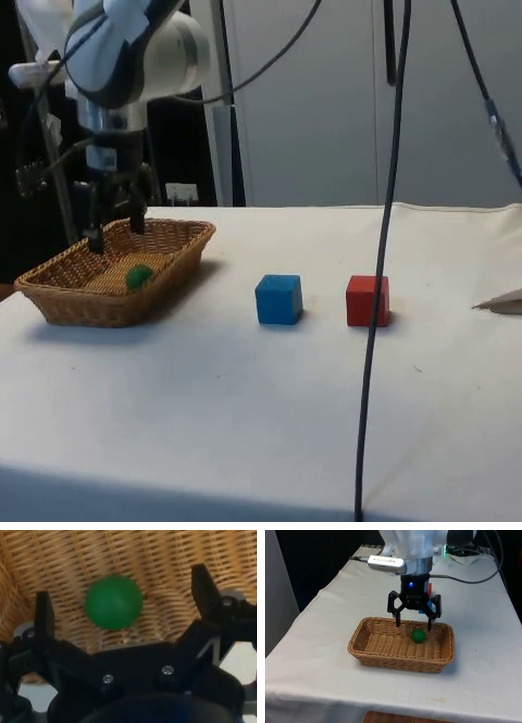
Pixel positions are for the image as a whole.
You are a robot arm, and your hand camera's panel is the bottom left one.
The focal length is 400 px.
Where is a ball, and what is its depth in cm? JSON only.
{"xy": [113, 602], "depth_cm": 30.3}
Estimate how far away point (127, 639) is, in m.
0.315
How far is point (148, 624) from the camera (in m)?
0.316
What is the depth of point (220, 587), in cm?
32.2
